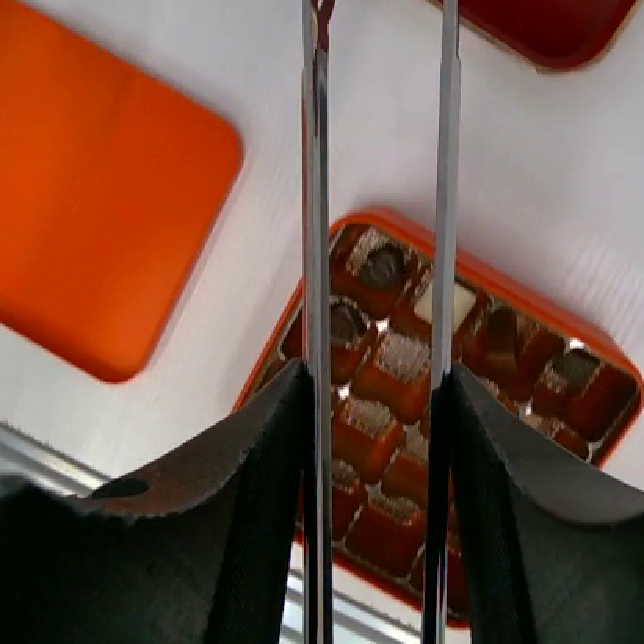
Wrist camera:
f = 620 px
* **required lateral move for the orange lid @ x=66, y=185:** left
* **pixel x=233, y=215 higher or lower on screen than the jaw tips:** higher
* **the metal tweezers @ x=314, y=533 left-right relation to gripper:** left
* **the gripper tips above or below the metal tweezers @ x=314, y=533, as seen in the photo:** above
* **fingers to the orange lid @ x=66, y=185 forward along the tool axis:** 8.3 inches
